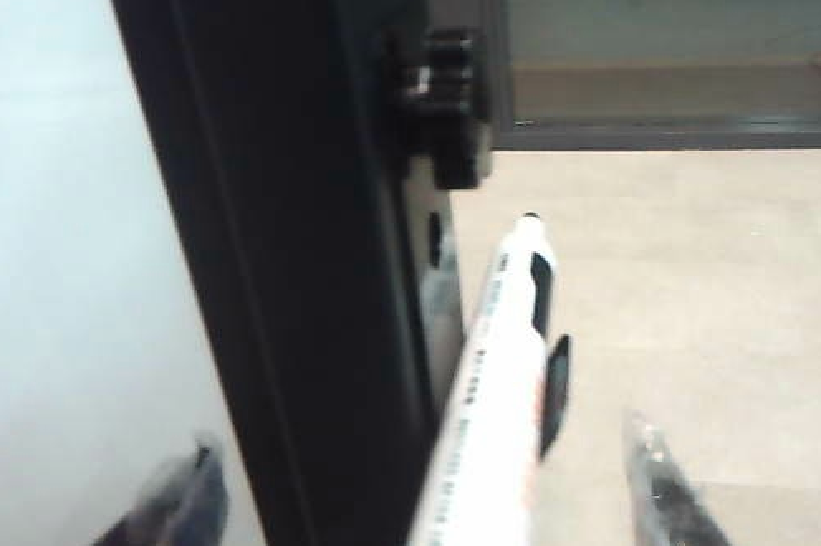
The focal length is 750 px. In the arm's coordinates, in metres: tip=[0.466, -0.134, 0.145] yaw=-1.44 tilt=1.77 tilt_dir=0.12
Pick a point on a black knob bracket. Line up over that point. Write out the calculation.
Black knob bracket: at (446, 105)
Where the gripper would land: (427, 481)
Gap right in the picture: about 0.005 m
Gap up in the picture: about 0.015 m
Picture right, in the arm's axes = (cos(yaw), sin(yaw)) = (cos(-1.44), sin(-1.44)) = (0.130, -0.991)
Picture up, in the arm's axes = (-sin(yaw), cos(yaw)) = (0.991, 0.130)
Move = gap right * picture right + gap up * picture up = 0.005 * (0.130, -0.991) + 0.015 * (0.991, 0.130) = (0.016, -0.003) m
Target = tip + move = (0.466, -0.134) + (0.016, -0.003) = (0.482, -0.137) m
Distance to move = sqrt(0.016^2 + (-0.003)^2) = 0.016 m
Lined up already (within 0.02 m)? 0.016 < 0.02, so yes
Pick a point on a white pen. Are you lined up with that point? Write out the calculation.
White pen: at (497, 404)
Where the gripper would land: (427, 481)
Gap right in the picture: about 0.009 m
Gap up in the picture: about 0.014 m
Picture right, in the arm's axes = (cos(yaw), sin(yaw)) = (cos(-1.44), sin(-1.44)) = (0.130, -0.991)
Picture up, in the arm's axes = (-sin(yaw), cos(yaw)) = (0.991, 0.130)
Move = gap right * picture right + gap up * picture up = 0.009 * (0.130, -0.991) + 0.014 * (0.991, 0.130) = (0.015, -0.007) m
Target = tip + move = (0.466, -0.134) + (0.015, -0.007) = (0.481, -0.141) m
Distance to move = sqrt(0.015^2 + (-0.007)^2) = 0.017 m
Lined up (within 0.02 m)? 0.017 < 0.02, so yes
